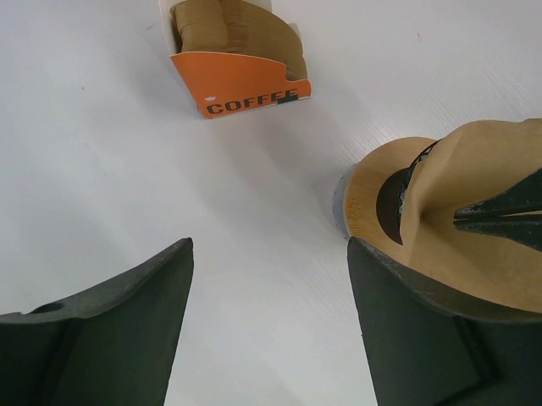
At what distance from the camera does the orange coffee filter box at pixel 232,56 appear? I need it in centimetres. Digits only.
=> 26.7
